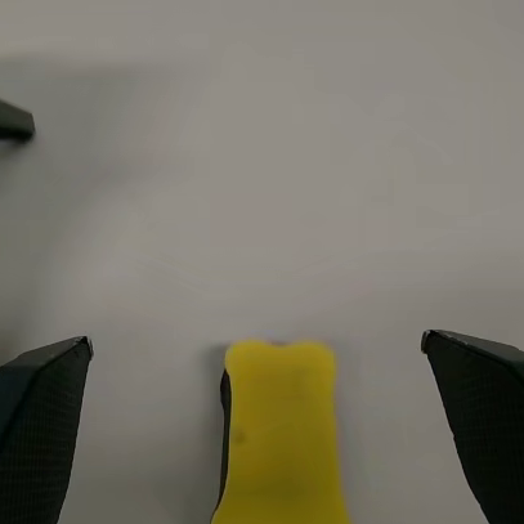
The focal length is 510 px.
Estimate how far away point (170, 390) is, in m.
0.181
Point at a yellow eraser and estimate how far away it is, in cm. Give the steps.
Pixel: (282, 457)
Endpoints: (223, 459), (339, 462)
Apparent size = sqrt((339 - 223)**2 + (462 - 459)**2) = 116 px
True size ~ 3.5 cm
Distance from the camera = focal length * true size / apparent size = 510 * 3.5 / 116 = 15.4 cm
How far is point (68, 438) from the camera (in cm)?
8.9
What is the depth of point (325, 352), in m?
0.170
